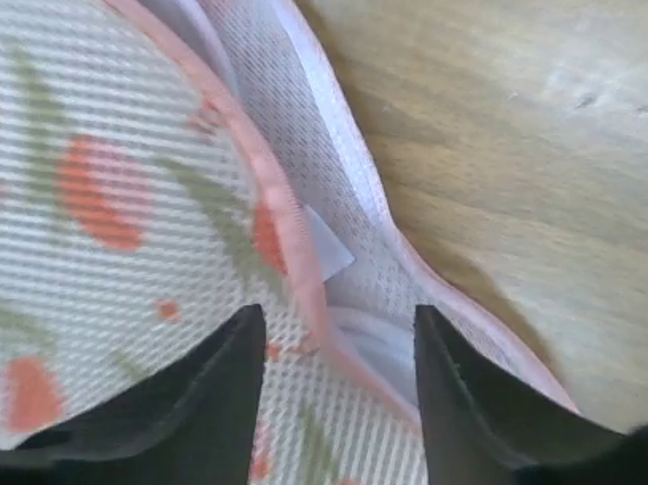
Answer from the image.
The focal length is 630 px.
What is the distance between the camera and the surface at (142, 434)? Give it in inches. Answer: 3.0 in
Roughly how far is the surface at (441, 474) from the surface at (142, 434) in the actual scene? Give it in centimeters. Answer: 4.6 cm
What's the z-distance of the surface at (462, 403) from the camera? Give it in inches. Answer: 3.4 in
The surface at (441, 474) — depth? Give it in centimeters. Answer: 9.6 cm
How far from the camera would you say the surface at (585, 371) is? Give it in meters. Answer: 0.209 m
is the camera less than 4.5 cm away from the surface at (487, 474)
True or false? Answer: false
